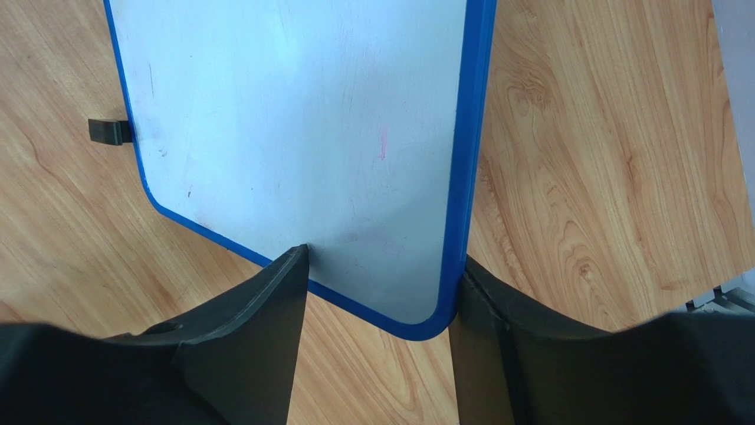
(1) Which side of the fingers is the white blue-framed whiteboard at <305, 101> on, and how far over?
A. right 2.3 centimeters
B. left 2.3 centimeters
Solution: B. left 2.3 centimeters
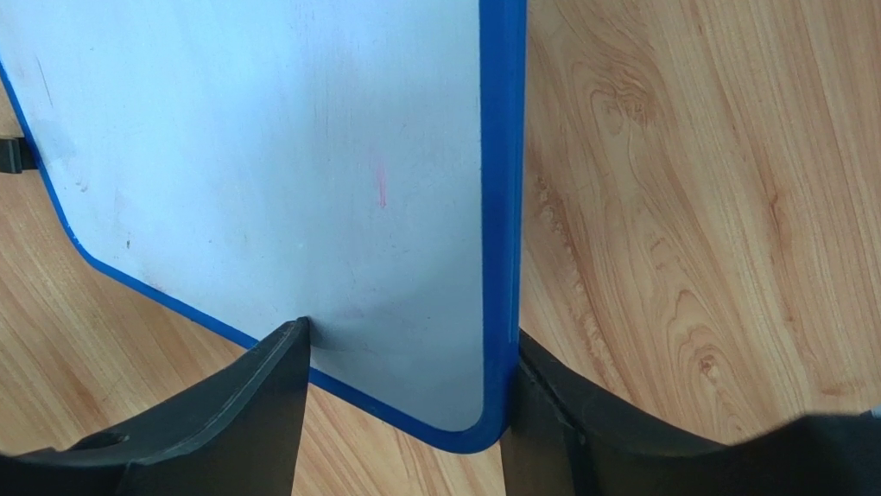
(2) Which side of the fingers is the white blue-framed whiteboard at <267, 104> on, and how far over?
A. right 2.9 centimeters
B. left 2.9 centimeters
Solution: B. left 2.9 centimeters
